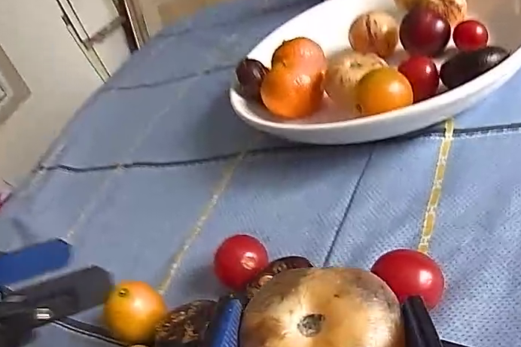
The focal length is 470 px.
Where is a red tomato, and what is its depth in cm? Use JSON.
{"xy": [409, 273], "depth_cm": 18.9}
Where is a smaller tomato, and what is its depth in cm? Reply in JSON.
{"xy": [468, 28], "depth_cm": 31.9}
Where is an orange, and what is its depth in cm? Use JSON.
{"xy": [133, 310], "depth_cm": 22.9}
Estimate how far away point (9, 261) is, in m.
0.226
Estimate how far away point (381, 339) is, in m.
0.109
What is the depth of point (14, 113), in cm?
122.0
